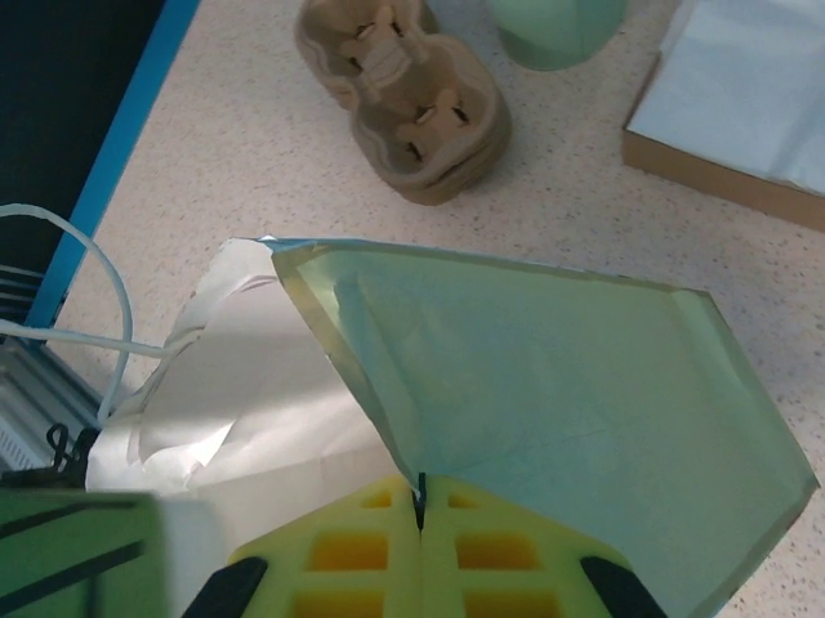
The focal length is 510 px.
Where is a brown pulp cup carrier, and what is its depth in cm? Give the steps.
Pixel: (426, 103)
Opposite edges: (351, 116), (464, 45)
Apparent size = √((464 - 351)² + (116 - 45)²) = 133 px
True size ≈ 9.8 cm
Distance = focal length × true size / apparent size = 510 × 9.8 / 133 = 37.6 cm
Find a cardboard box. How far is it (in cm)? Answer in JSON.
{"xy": [786, 202], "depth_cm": 31.2}
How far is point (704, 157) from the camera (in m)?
0.32
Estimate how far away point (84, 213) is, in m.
0.66
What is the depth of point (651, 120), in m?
0.33
